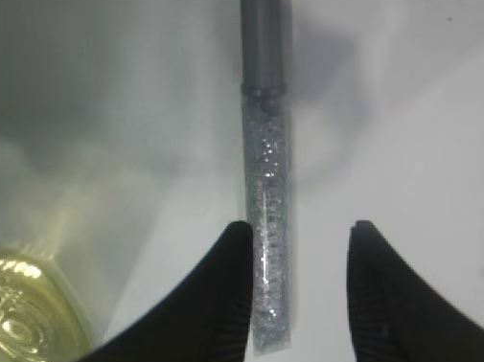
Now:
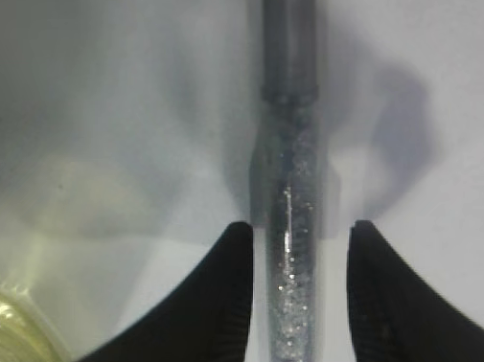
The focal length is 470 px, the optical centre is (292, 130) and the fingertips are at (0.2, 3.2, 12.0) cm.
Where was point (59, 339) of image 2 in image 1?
[77, 299]
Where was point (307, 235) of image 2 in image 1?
[280, 205]
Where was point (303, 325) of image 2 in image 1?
[278, 281]
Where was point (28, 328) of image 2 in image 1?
[51, 288]
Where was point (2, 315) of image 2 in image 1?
[30, 276]
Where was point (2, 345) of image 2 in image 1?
[30, 302]
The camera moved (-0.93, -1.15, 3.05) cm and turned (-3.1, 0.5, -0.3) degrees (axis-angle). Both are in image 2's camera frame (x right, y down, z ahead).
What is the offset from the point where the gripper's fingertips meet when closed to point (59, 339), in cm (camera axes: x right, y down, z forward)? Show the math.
Same point in image 1: (77, 299)
Lens distortion: small
Corrected for the turn = (77, 299) rotated by (3.1, -0.5, 0.3) degrees = (75, 270)
Disparity in y = 270 − 339 = -69 px
Pixels from centre = 270 − 130 = 140 px
Depth = (focal length × move down − pixels from centre × move ahead) ÷ disparity = (470 × (-1.15) − 140 × 3.05) ÷ (-69) = (-540.5 − 427) ÷ (-69) = -967.5 ÷ (-69) = 14.0 cm
Right of the camera ≈ -6.8 cm
Down from the camera ≈ 6.1 cm
Offset = (right, down, depth) − fingertips = (-6.8, 6.1, 14.0) − (0.2, 3.2, 12.0) = (-7.0, 2.9, 2.0) cm
Between the fingers? no
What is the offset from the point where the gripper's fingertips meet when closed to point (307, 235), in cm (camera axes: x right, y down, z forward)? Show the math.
Same point in image 1: (280, 205)
Lens distortion: small
Corrected for the turn = (280, 205) rotated by (3.1, -0.5, 0.3) degrees = (276, 179)
Disparity in y = 179 − 235 = -56 px
Pixels from centre = 179 − 130 = 49 px
Depth = (focal length × move down − pixels from centre × move ahead) ÷ disparity = (470 × (-1.15) − 49 × 3.05) ÷ (-56) = (-540.5 − 149.45) ÷ (-56) = -689.95 ÷ (-56) = 12.3 cm
Right of the camera = (x − centre x) × depth ÷ focal length = (307 − 292) × 12.3 ÷ 470 = 0.4 cm
Down from the camera = (y − centre y) × depth ÷ focal length = (235 − 130) × 12.3 ÷ 470 = 2.7 cm
Offset = (right, down, depth) − fingertips = (0.4, 2.7, 12.3) − (0.2, 3.2, 12.0) = (0.2, -0.5, 0.3) cm
Between the fingers? yes
